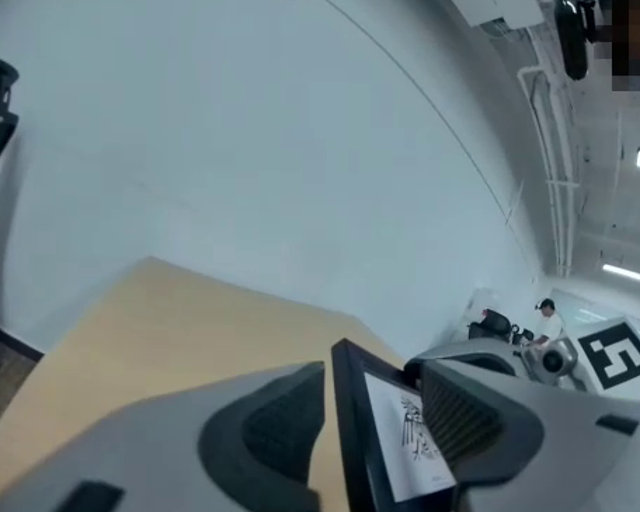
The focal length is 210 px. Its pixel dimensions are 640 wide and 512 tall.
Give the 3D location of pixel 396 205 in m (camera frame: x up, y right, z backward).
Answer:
(0.273, 0.397, -1.053)

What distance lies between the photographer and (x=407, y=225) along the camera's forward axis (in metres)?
1.11

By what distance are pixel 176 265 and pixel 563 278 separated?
5.97 metres

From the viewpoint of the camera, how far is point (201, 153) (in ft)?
2.28

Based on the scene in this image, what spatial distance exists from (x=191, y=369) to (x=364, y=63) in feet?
4.21

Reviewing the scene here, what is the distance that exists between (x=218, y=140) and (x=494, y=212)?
2075mm

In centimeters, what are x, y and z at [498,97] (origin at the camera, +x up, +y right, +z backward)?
(147.5, 149.8, -119.9)

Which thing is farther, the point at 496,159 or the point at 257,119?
the point at 496,159

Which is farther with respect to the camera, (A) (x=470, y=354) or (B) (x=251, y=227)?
(B) (x=251, y=227)

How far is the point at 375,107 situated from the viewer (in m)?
0.88

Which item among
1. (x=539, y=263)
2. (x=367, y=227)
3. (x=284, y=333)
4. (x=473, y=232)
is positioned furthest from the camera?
(x=539, y=263)

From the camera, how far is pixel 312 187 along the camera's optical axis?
2.865ft

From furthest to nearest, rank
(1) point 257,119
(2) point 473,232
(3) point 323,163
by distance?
1. (2) point 473,232
2. (3) point 323,163
3. (1) point 257,119

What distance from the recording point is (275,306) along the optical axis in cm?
80.9

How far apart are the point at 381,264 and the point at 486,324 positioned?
102.3cm

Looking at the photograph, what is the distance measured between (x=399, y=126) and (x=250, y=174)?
77.0 centimetres

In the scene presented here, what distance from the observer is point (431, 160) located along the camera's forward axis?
1076mm

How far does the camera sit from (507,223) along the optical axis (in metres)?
1.62

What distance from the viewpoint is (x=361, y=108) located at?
858mm

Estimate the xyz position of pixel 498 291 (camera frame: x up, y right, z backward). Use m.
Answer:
(-0.410, 2.032, -1.866)

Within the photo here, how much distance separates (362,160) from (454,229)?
0.87 metres

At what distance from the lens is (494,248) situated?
160.7 cm

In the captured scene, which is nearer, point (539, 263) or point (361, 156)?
point (361, 156)
